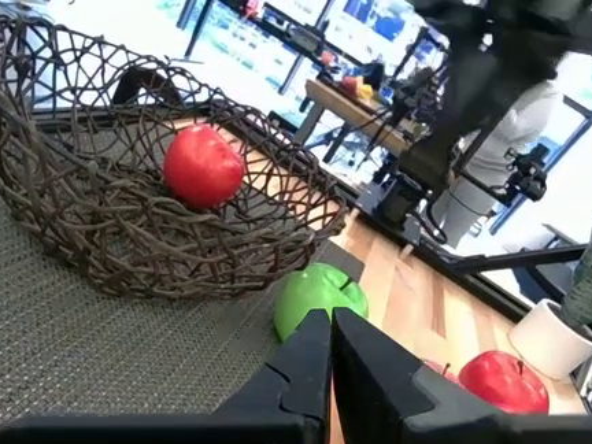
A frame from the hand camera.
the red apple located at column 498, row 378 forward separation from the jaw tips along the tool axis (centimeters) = 24.1
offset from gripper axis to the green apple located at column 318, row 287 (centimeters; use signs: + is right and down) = 1.4, 9.4
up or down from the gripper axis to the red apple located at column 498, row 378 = down
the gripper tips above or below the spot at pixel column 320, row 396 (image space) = above
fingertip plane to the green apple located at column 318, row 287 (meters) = 0.230
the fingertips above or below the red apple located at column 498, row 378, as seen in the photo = above
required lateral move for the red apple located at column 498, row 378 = right
